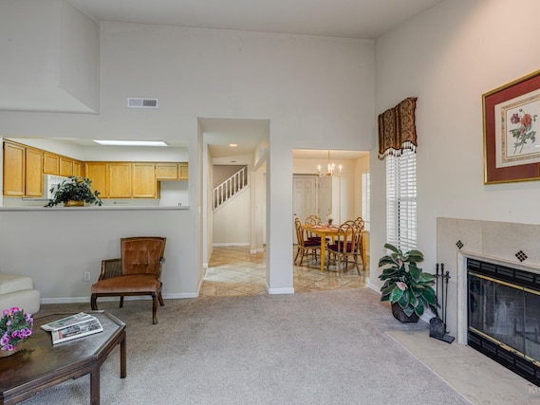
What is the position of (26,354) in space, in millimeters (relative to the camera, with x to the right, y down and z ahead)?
(-1499, 932, 1664)

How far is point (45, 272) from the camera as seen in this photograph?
11.6 feet

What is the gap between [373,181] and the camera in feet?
14.1

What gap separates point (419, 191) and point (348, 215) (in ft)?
15.8

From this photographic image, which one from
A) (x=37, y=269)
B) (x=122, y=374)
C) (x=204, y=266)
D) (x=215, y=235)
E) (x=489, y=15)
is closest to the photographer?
(x=122, y=374)

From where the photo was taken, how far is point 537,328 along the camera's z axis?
2201 mm

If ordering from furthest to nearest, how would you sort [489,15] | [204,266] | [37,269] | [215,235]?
[215,235] → [204,266] → [37,269] → [489,15]

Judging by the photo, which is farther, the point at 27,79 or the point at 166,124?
the point at 166,124

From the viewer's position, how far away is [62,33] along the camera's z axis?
2.85m

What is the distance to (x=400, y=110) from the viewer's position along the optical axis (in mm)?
3495

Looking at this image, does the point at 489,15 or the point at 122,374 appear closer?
the point at 122,374

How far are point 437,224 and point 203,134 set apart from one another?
3.65 m

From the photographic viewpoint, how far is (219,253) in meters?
7.06

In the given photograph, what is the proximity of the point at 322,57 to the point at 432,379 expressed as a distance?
3954mm

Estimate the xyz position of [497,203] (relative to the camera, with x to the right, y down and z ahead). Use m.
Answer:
(1.90, 0.01, 2.45)

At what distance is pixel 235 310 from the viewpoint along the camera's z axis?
3424 mm

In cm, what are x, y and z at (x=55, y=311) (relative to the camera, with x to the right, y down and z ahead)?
(-260, 132, 330)

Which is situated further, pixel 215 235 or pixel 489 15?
pixel 215 235

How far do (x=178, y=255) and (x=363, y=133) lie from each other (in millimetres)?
3182

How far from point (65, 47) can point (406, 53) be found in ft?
12.9

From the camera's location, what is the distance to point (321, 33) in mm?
3981

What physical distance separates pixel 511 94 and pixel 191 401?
3312 mm

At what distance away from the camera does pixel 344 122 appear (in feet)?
13.7
